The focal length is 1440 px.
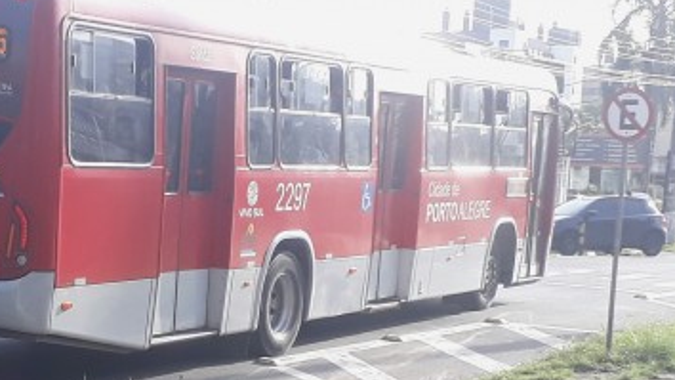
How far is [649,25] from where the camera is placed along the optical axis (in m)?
56.5

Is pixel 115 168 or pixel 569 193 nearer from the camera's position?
pixel 115 168

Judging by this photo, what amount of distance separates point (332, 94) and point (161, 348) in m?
3.25

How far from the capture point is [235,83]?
43.7ft

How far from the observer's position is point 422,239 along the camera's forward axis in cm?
1786

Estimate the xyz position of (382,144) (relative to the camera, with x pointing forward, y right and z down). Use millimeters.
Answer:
(16969, 522, -536)

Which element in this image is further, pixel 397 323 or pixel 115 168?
pixel 397 323

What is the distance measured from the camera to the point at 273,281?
14385mm

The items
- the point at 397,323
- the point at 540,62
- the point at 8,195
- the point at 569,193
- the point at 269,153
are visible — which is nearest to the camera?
the point at 8,195

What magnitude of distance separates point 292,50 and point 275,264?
215 cm

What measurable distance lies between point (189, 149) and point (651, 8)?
1808 inches

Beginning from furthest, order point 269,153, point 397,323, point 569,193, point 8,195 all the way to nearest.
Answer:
1. point 569,193
2. point 397,323
3. point 269,153
4. point 8,195

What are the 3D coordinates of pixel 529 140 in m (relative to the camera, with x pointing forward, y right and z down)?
(21.36, 2.79, -0.73)

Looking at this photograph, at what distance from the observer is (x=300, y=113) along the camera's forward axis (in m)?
14.7

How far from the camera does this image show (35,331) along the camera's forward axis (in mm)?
10767

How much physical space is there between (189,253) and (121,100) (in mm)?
1796

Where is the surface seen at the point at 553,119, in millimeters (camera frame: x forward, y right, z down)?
(22446, 3313, -1084)

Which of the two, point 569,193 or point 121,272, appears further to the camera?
point 569,193

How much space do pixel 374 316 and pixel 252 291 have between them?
5.77m

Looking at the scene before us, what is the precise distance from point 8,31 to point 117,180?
61.9 inches

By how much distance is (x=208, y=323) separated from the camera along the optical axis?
1333cm

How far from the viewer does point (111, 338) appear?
1163 centimetres

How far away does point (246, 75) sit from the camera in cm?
1354
